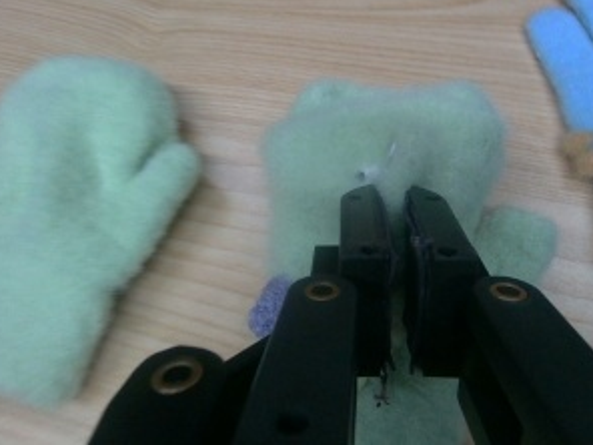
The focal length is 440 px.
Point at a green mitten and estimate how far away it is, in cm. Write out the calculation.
Position in the image: (91, 173)
Edges: (3, 393), (126, 64)
Size in the image = √((126 - 3)² + (393 - 64)²) = 351 px
Physical size ≈ 10.8 cm
Distance = focal length × physical size / size in the image = 440 × 10.8 / 351 = 13.5 cm
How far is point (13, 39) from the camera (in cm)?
20.1
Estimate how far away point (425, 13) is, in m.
0.19
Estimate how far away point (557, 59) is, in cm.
16.5
